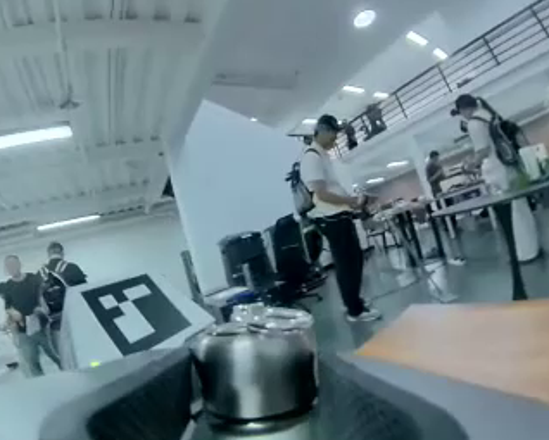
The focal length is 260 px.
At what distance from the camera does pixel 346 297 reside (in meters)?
2.178

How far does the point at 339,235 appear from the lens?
2.013 metres

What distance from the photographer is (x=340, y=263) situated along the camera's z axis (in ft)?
6.791

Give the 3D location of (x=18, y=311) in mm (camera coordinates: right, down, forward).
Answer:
(-2180, 790, 1574)

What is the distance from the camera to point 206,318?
148 millimetres

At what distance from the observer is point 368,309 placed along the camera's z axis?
2217 millimetres

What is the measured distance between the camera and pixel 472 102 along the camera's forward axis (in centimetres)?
175.5

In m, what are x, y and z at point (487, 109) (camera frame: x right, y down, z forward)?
(1.718, -0.879, 1.699)

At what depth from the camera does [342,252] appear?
6.666 ft

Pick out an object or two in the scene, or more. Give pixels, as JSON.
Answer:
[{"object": "lid", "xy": [254, 371]}]

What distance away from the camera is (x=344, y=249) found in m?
2.025
